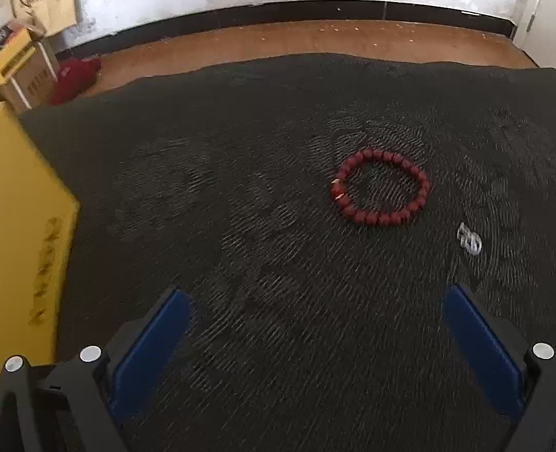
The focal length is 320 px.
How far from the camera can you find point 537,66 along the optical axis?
41.36 inches

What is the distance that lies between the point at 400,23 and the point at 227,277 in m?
1.540

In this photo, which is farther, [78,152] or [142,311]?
[78,152]

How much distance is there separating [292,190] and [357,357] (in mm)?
113

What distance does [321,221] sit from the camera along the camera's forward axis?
0.195 m

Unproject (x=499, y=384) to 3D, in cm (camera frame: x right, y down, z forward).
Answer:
(5.7, 4.5, 6.1)

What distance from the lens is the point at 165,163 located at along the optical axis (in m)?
0.230

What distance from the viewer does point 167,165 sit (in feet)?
0.748

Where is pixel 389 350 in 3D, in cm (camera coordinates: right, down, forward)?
(5.8, 6.8, 15.3)

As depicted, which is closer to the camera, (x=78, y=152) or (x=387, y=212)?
(x=387, y=212)

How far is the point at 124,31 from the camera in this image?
3.764 ft

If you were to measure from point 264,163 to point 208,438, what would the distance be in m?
0.181

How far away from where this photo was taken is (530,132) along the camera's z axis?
0.225m

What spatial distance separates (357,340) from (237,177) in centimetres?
13.3

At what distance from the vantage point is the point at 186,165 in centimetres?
22.7

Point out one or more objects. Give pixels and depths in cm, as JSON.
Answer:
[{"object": "dark textured cloth", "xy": [261, 326], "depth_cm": 16.6}]

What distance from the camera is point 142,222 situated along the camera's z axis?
8.06 inches

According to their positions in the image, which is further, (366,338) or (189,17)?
(189,17)
